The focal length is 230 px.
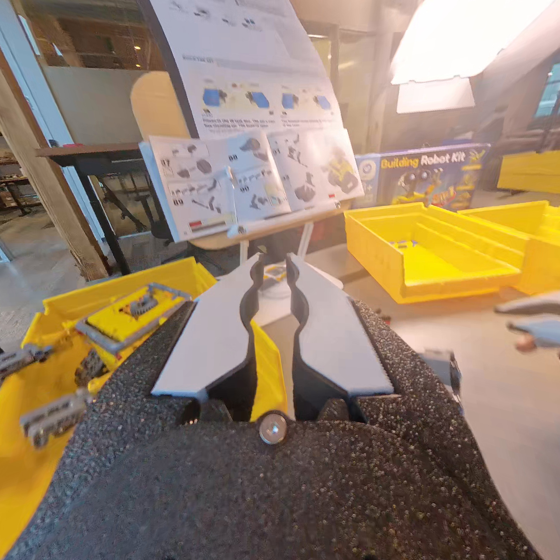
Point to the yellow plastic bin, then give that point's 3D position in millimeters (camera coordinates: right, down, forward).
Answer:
(185, 277), at (-169, -4, 419)

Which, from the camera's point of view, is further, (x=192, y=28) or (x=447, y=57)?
(x=447, y=57)

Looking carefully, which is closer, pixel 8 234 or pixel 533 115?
pixel 533 115

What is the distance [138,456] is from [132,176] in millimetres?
2692

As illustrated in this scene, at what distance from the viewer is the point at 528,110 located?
127.6cm

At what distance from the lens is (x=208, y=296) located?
98mm

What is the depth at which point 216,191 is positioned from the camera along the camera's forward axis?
0.33 meters

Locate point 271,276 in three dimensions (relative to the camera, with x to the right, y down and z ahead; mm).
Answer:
(-19, -7, 524)

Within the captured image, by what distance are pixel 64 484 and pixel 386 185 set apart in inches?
27.34

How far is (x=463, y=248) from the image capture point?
489 mm

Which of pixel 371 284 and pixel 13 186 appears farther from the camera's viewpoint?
pixel 13 186

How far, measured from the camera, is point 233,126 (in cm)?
34.9

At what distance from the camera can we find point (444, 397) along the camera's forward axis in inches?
2.46

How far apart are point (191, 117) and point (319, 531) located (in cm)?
40.7

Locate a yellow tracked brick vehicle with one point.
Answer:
(121, 324)

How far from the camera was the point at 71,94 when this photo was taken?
101.14 inches

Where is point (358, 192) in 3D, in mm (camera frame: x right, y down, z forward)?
(154, -170, 459)

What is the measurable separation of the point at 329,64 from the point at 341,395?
5043 mm

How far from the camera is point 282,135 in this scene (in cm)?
38.0
